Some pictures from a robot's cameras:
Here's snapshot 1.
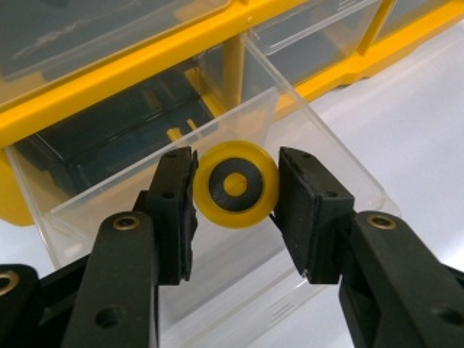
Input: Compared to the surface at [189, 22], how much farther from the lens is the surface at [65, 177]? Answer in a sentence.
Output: With the surface at [189, 22] set to zero depth, the surface at [65, 177] sits at 60 mm.
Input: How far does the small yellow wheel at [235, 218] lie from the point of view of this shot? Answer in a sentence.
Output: Along the camera's viewing axis, the small yellow wheel at [235, 218] is 94 mm out.
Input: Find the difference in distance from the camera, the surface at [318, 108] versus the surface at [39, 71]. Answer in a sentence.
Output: Seen from the camera, the surface at [318, 108] lies further off than the surface at [39, 71] by about 154 mm.
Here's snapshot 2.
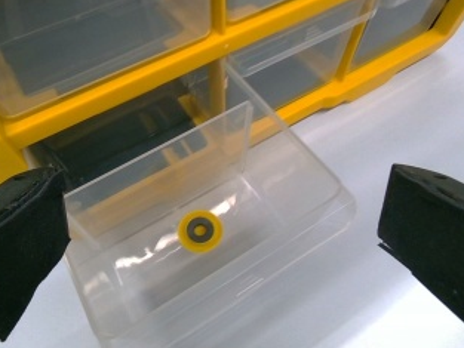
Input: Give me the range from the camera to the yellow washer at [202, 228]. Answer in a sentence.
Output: In camera coordinates, the yellow washer at [202, 228] has a depth of 221 mm.
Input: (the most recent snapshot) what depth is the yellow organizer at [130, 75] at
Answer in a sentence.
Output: In camera coordinates, the yellow organizer at [130, 75] has a depth of 158 mm.
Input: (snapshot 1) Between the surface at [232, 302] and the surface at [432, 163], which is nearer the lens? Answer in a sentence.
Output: For the surface at [432, 163] versus the surface at [232, 302], closer to the camera is the surface at [232, 302].
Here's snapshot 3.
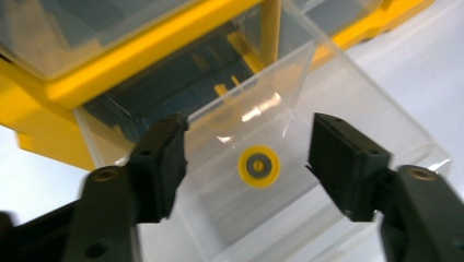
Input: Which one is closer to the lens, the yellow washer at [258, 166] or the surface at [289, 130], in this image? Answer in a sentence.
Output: Comparing the yellow washer at [258, 166] and the surface at [289, 130], the smaller distance from the camera belongs to the yellow washer at [258, 166].
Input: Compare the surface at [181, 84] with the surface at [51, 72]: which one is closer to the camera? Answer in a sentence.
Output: Of the surface at [181, 84] and the surface at [51, 72], the camera is closer to the surface at [51, 72].
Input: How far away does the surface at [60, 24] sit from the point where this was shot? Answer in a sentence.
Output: As far as I can tell, the surface at [60, 24] is 84 mm from the camera.
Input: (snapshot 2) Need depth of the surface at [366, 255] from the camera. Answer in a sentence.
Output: Along the camera's viewing axis, the surface at [366, 255] is 234 mm out.
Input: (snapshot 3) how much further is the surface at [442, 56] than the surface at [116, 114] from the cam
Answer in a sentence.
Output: Compared with the surface at [116, 114], the surface at [442, 56] is farther from the lens by 46 mm.
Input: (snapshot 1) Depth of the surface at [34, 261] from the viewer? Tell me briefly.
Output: The surface at [34, 261] is at a depth of 204 mm.
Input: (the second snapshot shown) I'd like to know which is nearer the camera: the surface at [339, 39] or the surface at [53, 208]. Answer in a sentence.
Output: Between the surface at [339, 39] and the surface at [53, 208], the lens is nearest to the surface at [53, 208].
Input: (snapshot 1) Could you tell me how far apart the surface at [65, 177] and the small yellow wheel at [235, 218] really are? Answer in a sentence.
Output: A string stretched from the surface at [65, 177] to the small yellow wheel at [235, 218] would measure 144 mm.
